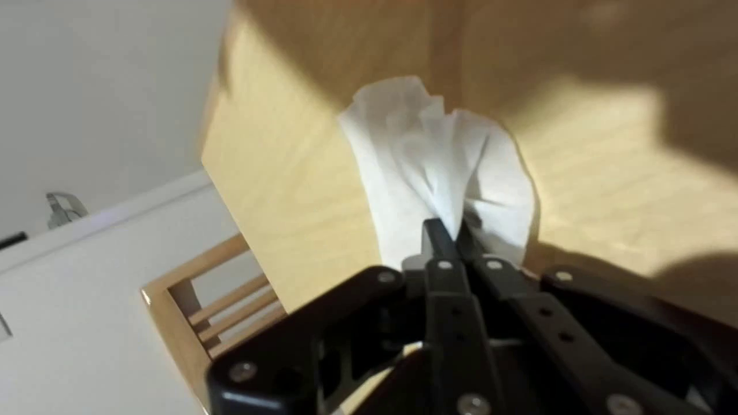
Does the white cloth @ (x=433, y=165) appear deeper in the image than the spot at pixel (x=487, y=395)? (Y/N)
Y
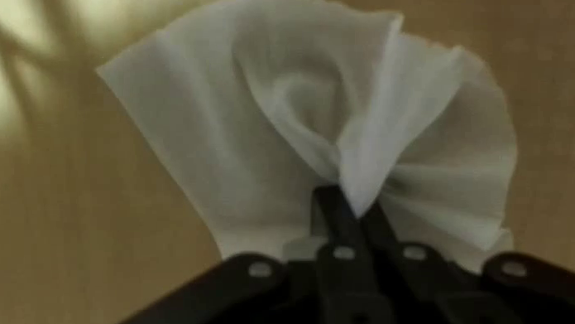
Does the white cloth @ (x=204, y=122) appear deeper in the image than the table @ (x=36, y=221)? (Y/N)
N
